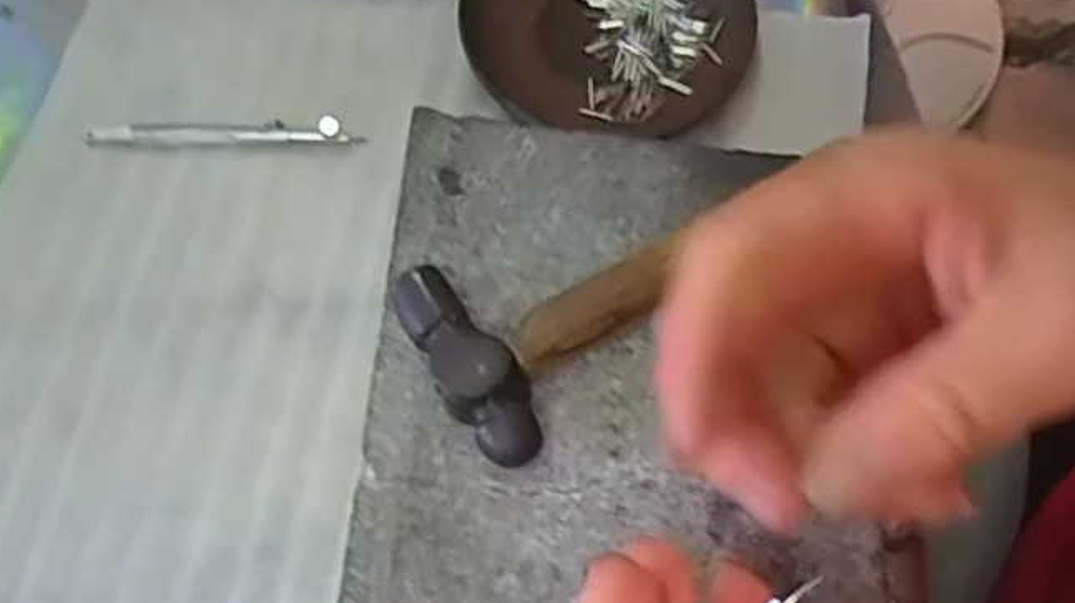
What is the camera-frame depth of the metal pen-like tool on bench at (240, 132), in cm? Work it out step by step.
Opposite edges: (83, 136), (347, 130)
Physical size across the line of sight ~ 10.3 cm
Apparent size = sqrt((347 - 83)**2 + (136 - 130)**2) = 264 px
Focal length ~ 980 px
Distance from the camera = focal length * physical size / apparent size = 980 * 10.3 / 264 = 38.2 cm
